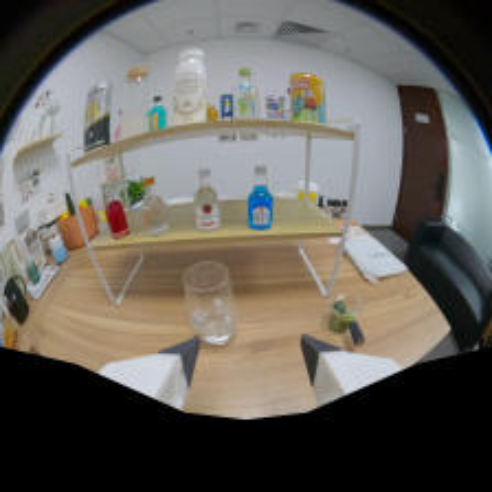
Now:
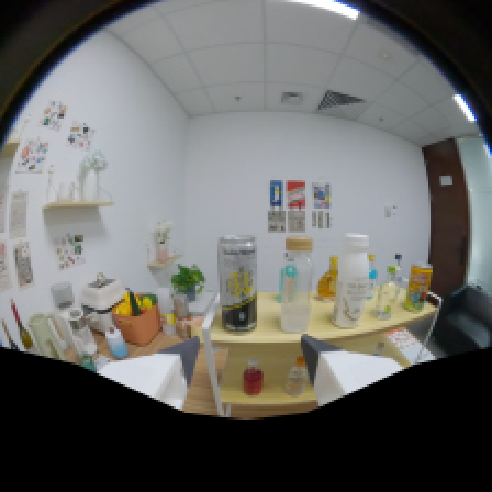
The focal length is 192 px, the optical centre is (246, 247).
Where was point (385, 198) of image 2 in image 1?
[348, 117]
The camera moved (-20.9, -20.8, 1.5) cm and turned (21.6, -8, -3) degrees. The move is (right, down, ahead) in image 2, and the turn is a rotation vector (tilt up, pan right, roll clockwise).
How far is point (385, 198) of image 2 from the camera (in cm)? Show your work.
In image 1: (348, 117)
Lens distortion: too large to triangulate
Estimated depth ≈ 189.1 cm
